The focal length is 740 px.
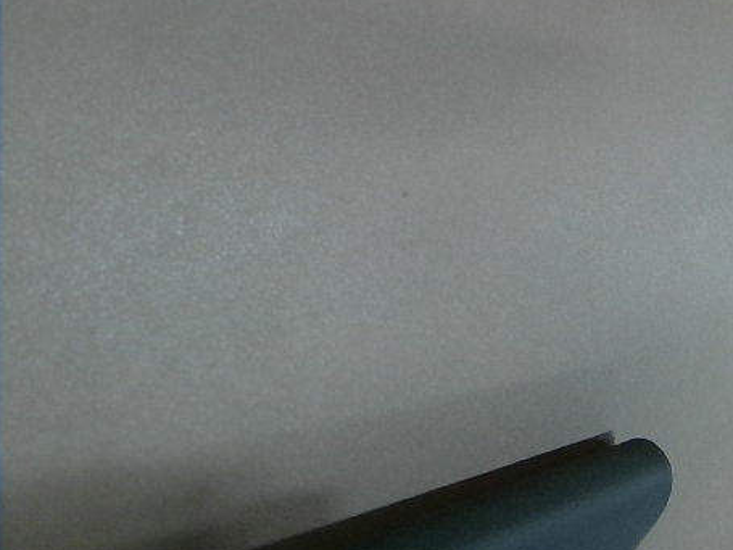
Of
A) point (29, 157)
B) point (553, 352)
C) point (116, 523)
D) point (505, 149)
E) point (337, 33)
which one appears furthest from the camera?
point (553, 352)

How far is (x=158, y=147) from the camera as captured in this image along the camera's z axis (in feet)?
0.488

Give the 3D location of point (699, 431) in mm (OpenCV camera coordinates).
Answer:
(147, 69, 329)

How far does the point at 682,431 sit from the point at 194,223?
247 mm

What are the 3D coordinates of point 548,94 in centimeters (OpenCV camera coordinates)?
(5.7, -5.6, 23.0)

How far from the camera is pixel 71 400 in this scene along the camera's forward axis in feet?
0.473

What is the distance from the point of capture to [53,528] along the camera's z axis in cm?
14.5

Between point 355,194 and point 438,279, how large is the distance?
0.130 ft

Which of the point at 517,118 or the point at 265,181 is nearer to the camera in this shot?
the point at 265,181

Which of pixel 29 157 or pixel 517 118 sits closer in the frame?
pixel 29 157

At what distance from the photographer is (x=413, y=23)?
18.9 centimetres

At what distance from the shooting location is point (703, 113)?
297 millimetres

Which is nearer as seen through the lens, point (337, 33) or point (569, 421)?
point (337, 33)

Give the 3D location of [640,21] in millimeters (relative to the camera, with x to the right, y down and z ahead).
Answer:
(97, -90, 259)

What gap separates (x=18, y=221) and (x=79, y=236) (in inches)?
0.44

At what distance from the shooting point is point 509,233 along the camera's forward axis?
0.226 meters

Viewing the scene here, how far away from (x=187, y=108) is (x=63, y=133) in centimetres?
2.6

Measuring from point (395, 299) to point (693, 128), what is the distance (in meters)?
0.169

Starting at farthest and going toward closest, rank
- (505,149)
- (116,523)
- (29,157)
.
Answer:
1. (505,149)
2. (116,523)
3. (29,157)

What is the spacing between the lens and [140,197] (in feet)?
0.485

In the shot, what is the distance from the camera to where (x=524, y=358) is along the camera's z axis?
23.8 cm

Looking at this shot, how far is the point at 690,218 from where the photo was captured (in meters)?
0.300

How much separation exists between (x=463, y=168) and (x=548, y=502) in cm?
10.6
